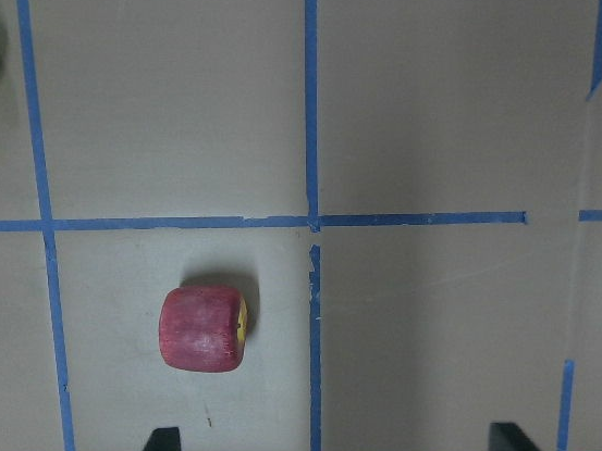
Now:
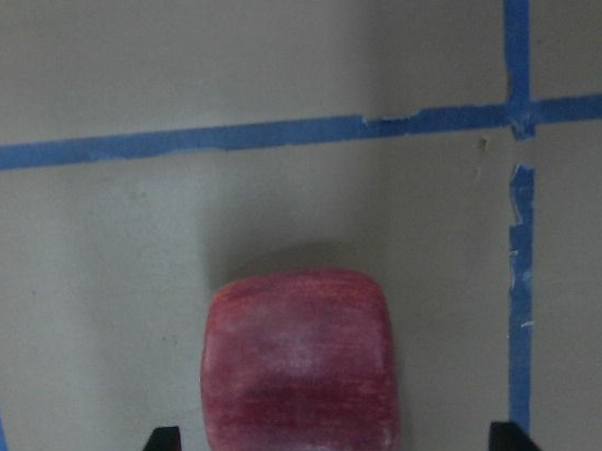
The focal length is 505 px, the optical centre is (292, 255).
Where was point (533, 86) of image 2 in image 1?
[319, 209]
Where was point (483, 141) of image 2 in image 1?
[296, 232]
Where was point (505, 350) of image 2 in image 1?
[309, 330]
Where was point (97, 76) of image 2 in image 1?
[126, 193]
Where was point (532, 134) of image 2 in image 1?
[319, 230]
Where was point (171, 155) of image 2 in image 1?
[156, 229]
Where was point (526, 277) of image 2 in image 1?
[317, 296]
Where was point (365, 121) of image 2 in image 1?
[244, 219]
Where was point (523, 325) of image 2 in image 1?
[316, 318]
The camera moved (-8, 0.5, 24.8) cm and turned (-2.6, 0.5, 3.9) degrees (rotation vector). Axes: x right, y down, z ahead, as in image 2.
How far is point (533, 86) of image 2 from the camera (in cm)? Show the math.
In image 1: (319, 209)
Lens distortion: small
Corrected for the turn = (319, 209) rotated by (2.6, -0.5, -3.9) degrees = (311, 184)
Disparity in x = 311 - 533 = -222 px
Pixels from centre = 311 - 292 = 19 px
Depth = (focal length * move right - pixels from centre * move ahead) / disparity = (505 * (-8) - 19 * 24.8) / (-222) = (-4040 - 471.2) / (-222) = -4511.2 / (-222) = 20.3 cm
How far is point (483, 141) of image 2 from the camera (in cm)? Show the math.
In image 1: (296, 232)
Lens distortion: small
Corrected for the turn = (296, 232) rotated by (2.6, -0.5, -3.9) degrees = (289, 209)
Disparity in x = 289 - 483 = -194 px
Pixels from centre = 289 - 292 = -3 px
Depth = (focal length * move right - pixels from centre * move ahead) / disparity = (505 * (-8) - (-3) * 24.8) / (-194) = (-4040 - (-74.4)) / (-194) = -3965.6 / (-194) = 20.4 cm
